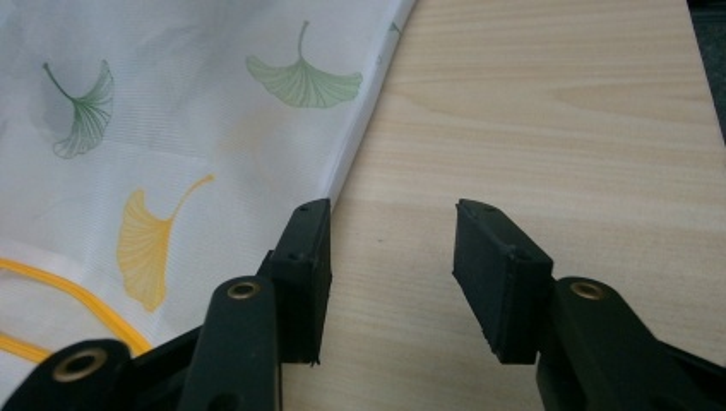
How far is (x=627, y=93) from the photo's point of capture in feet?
0.52

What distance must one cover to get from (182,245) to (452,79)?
152 millimetres

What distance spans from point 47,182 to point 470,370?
0.819ft

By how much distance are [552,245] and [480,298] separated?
6.4cm

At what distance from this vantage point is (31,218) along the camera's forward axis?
0.20 meters

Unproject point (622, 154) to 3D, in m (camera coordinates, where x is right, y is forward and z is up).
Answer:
(0.101, 0.143, 0.019)

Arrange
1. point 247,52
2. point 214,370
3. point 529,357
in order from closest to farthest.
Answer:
point 214,370, point 529,357, point 247,52

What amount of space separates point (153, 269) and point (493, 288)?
5.97 inches

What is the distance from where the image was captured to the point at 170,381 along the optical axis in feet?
0.21

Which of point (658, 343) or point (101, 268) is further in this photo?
point (101, 268)

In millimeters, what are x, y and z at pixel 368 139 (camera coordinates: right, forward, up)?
(3, 177, 31)

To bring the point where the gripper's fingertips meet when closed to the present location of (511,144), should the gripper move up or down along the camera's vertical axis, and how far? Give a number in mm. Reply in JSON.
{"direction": "up", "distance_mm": 32}

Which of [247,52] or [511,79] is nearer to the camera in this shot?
[511,79]

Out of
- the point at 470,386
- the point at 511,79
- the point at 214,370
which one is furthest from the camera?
the point at 511,79

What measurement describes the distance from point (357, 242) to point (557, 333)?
0.09m

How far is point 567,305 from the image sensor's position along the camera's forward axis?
0.06 m

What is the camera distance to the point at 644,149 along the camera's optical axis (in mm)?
142

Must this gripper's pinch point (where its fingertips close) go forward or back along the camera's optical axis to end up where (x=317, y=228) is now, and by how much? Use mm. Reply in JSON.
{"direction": "back", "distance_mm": 27}

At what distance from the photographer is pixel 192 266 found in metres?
0.16

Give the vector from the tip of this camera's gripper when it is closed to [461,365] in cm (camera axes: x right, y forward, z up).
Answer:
(2.3, 0.7, -4.5)

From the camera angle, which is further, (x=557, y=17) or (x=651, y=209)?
(x=557, y=17)

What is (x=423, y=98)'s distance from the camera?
18.3 cm

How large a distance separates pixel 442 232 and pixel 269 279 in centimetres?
8.7

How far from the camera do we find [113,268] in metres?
0.17

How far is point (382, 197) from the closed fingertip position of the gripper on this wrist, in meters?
0.05

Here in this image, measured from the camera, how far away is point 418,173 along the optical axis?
161 mm

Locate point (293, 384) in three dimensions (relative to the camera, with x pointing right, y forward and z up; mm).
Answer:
(-24, 128, -62)
